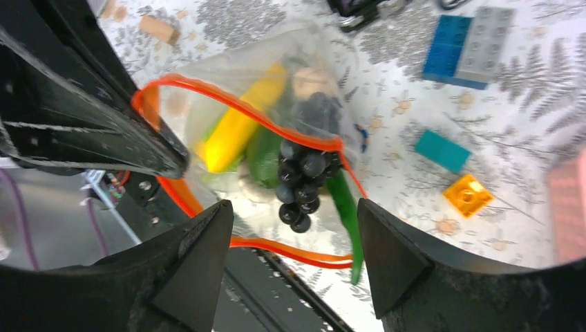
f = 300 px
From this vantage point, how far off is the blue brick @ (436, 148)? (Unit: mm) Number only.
303

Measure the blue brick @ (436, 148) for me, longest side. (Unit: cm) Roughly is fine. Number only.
5

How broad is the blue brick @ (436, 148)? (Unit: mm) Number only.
26

